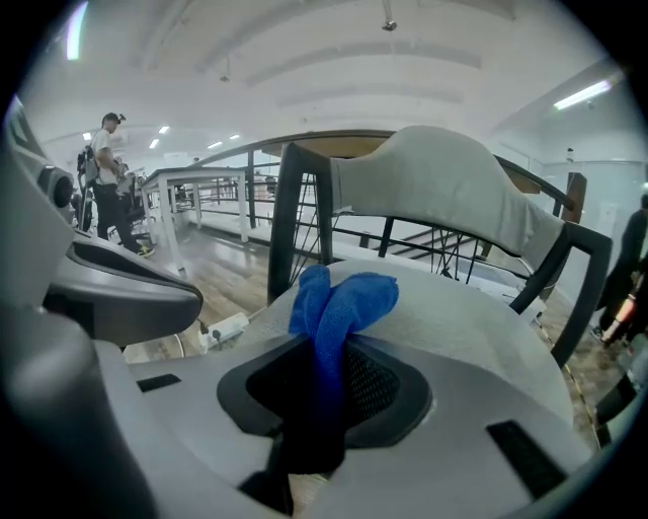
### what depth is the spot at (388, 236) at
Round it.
Approximately 109cm.

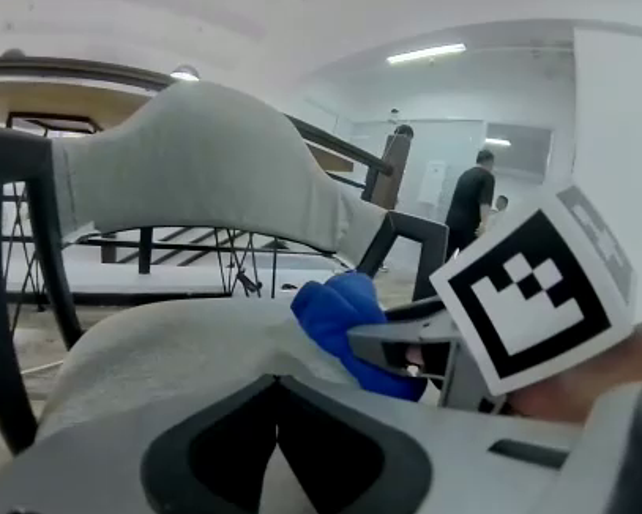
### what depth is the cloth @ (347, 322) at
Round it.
Approximately 22cm.

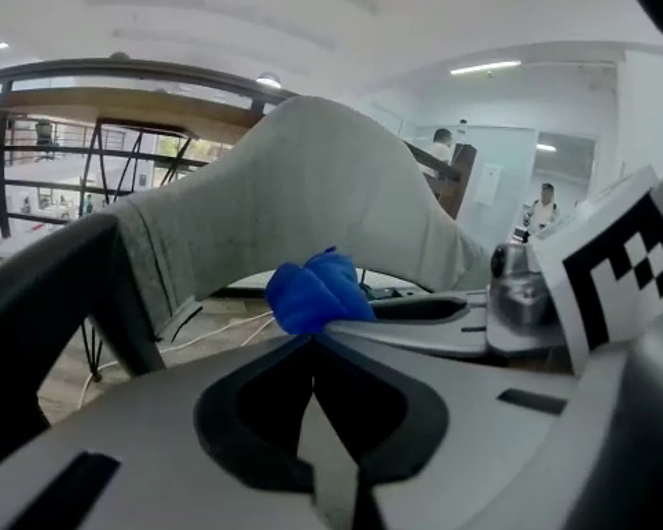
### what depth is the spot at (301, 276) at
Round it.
Approximately 16cm.

